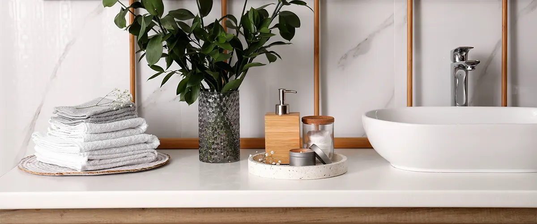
The textured glass vase @ (219, 127) is roughly 0.10 m across.
The span of the bamboo soap dispenser along its longest direction is 0.18 m.
Taking the terrazzo tray @ (297, 170) and the textured glass vase @ (219, 127) at their real sizes, the bigger is the terrazzo tray.
For the bamboo soap dispenser, the width is 0.09 m.
The span of the white folded towel @ (93, 145) along its longest direction is 0.30 m.
Lengthwise, the woven round placemat comes in at around 0.36 m.
Based on the photo, the length of the gray folded towel @ (96, 119) is estimated at 0.21 m.
